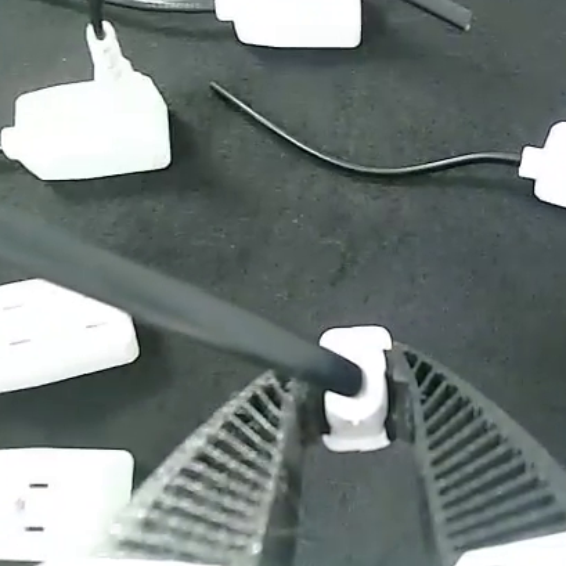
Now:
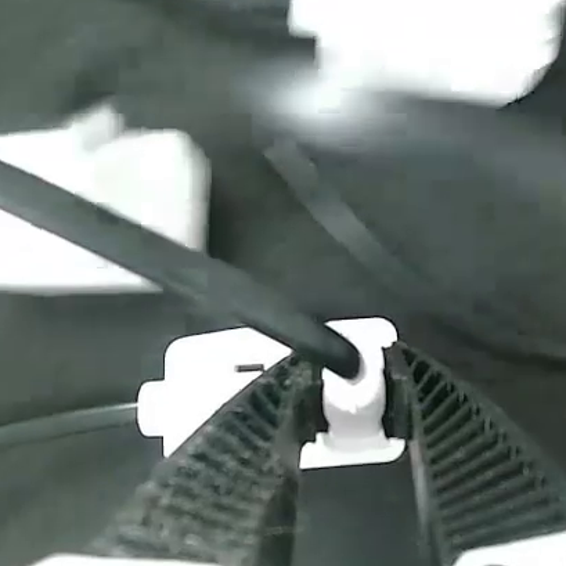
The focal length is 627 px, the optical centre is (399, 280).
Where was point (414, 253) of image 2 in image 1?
[300, 132]
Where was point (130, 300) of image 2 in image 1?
[119, 184]
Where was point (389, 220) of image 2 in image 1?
[282, 116]
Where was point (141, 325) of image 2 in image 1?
[128, 197]
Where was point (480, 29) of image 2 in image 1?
out of view
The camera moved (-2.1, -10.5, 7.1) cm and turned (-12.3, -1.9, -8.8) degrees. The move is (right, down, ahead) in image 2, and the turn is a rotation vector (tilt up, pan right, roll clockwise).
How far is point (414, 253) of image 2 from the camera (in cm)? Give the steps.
Match in image 1: (300, 132)
Lens distortion: small
Without the rotation = (300, 132) rotated by (12.3, 1.9, 8.8) degrees = (351, -32)
Parallax in y = -32 - 253 = -285 px
Pixels from centre = -32 - 280 = -312 px
Depth = (focal length * move down - pixels from centre * move ahead) / parallax = (627 * (-10.5) - (-312) * 7.1) / (-285) = (-6583.5 - (-2215.2)) / (-285) = -4368.3 / (-285) = 15.3 cm
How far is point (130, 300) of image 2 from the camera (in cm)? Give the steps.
Match in image 1: (119, 184)
Lens distortion: small
Without the rotation = (119, 184) rotated by (12.3, 1.9, 8.8) degrees = (156, -1)
Parallax in y = -1 - 300 = -301 px
Pixels from centre = -1 - 280 = -281 px
Depth = (focal length * move down - pixels from centre * move ahead) / parallax = (627 * (-10.5) - (-281) * 7.1) / (-301) = (-6583.5 - (-1995.1)) / (-301) = -4588.4 / (-301) = 15.2 cm
